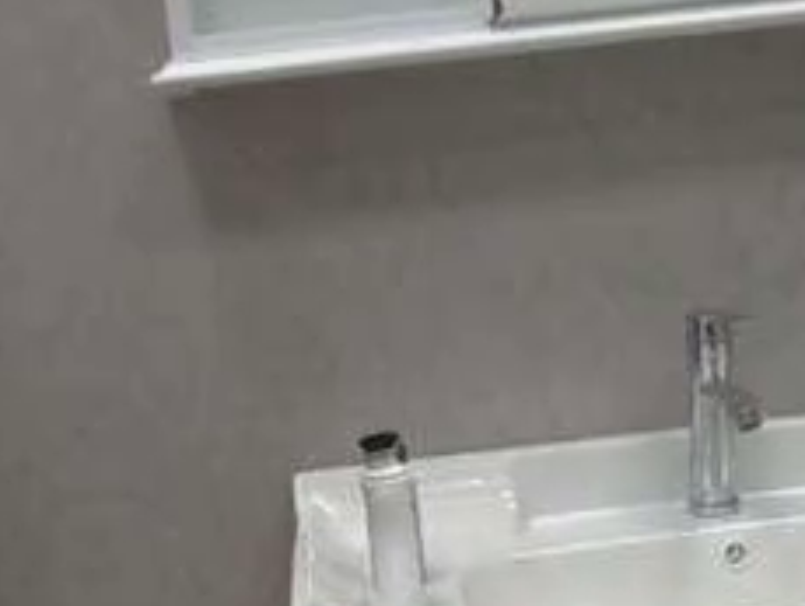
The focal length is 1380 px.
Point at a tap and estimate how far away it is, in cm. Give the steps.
Position in the image: (722, 411)
Opposite edges: (723, 312), (727, 512)
Size in the image = sqrt((727 - 723)^2 + (512 - 312)^2) = 200 px
True size: about 18.9 cm
Distance = focal length * true size / size in the image = 1380 * 18.9 / 200 = 130.4 cm
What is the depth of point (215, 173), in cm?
129.8
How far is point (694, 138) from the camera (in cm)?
130.4
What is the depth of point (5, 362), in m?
1.33
